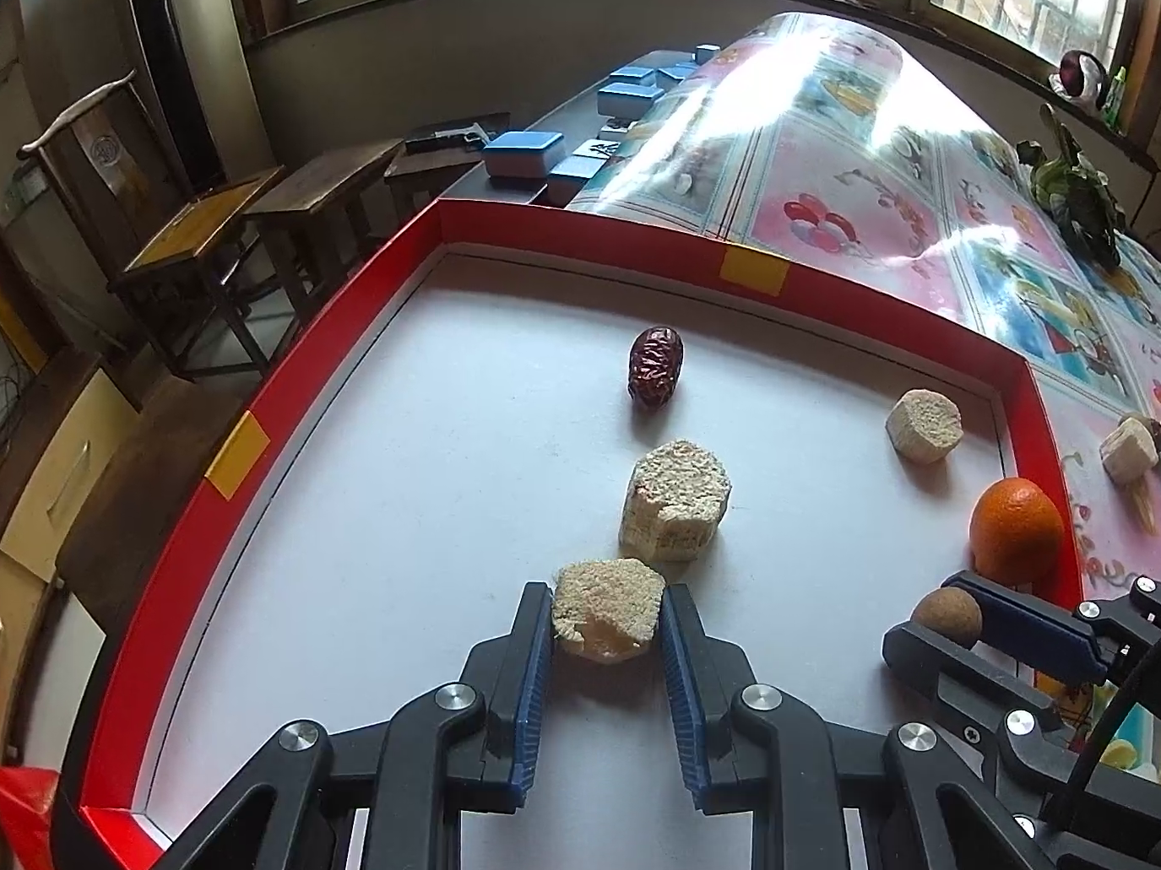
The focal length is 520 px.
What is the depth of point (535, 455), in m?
0.156
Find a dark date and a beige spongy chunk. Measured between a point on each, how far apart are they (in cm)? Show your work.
Dark date: pixel (659, 351), depth ≈ 15.8 cm
Beige spongy chunk: pixel (608, 602), depth ≈ 11.5 cm
Difference in the image plane ≈ 7.0 cm
Depth difference = 15.8 - 11.5 = 4.3 cm
Distance = sqrt(difference in the image plane^2 + depth difference^2) = sqrt(7.0^2 + 4.3^2) = 8.2 cm
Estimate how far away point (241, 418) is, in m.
0.127
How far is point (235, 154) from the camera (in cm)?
105.1
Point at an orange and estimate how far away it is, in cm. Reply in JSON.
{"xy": [1016, 533], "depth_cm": 12.0}
